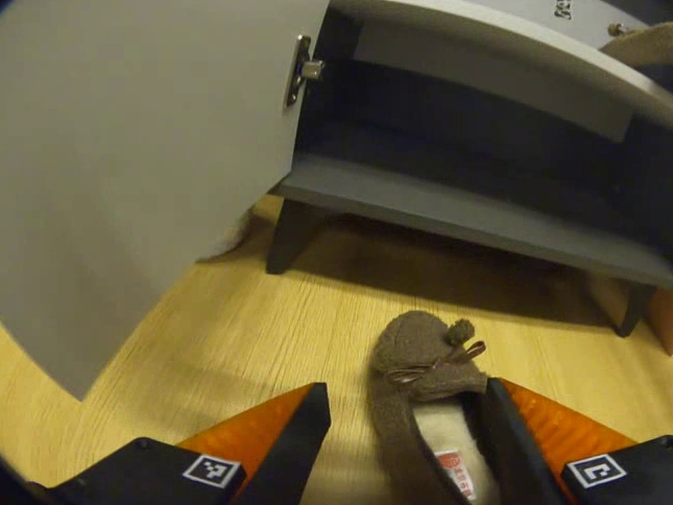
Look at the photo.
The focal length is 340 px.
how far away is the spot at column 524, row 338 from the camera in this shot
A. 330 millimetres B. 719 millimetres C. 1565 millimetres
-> A
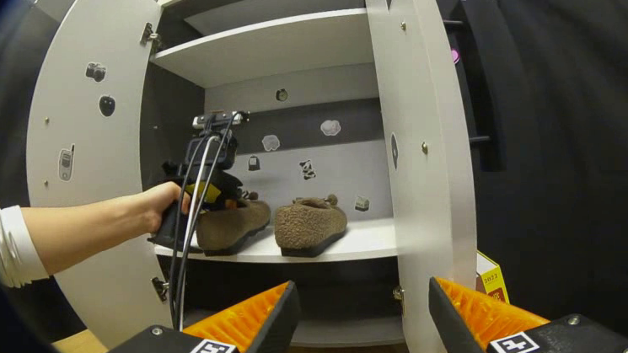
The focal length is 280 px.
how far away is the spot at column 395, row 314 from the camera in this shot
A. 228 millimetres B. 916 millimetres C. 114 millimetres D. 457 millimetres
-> D
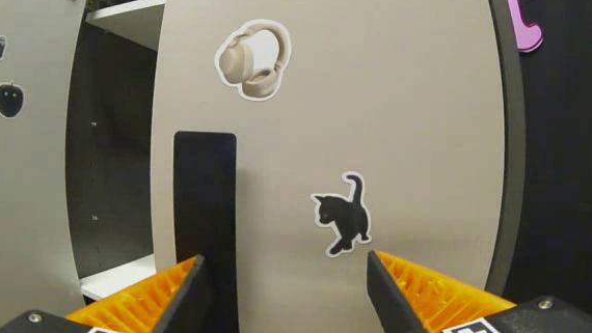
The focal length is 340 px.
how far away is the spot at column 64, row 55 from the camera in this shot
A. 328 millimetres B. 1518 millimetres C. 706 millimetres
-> A
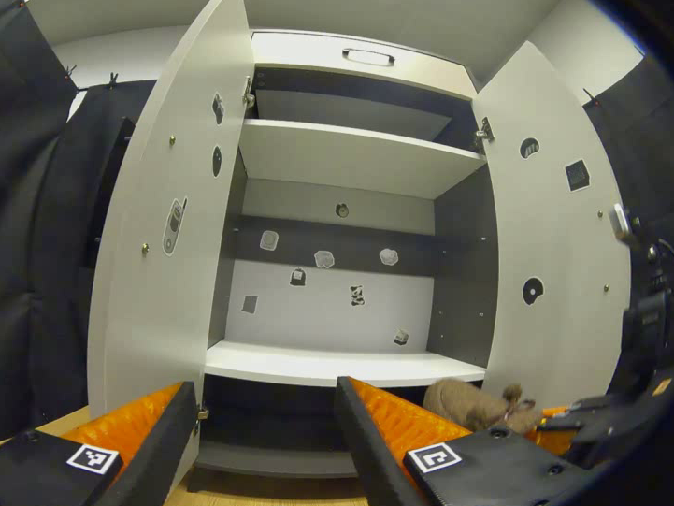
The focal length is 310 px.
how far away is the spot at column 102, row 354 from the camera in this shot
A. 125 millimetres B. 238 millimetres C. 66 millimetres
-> A
